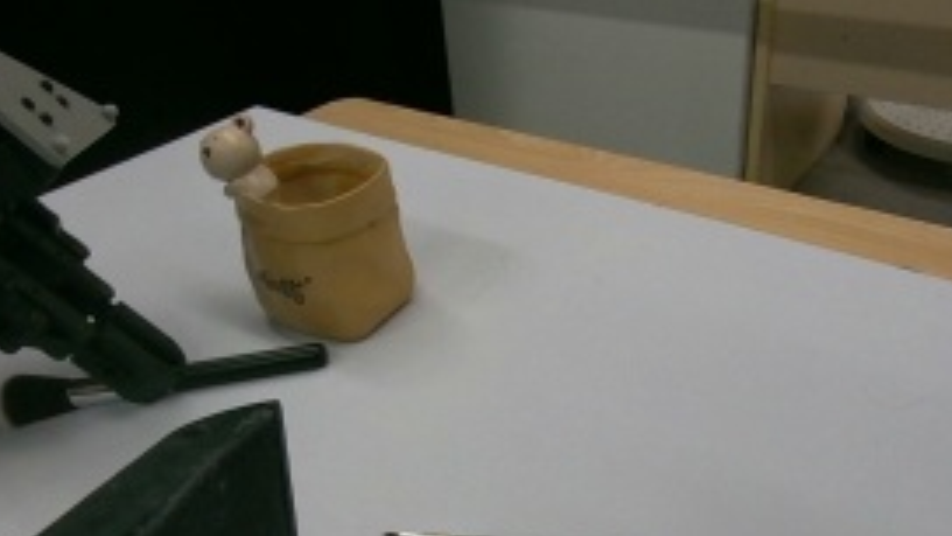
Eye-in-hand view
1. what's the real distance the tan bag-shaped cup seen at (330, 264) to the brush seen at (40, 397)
14.7 cm
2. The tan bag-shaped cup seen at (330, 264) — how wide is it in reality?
7.7 cm
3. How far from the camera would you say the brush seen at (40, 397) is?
35.1 cm
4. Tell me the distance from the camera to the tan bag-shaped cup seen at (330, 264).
35.8 cm
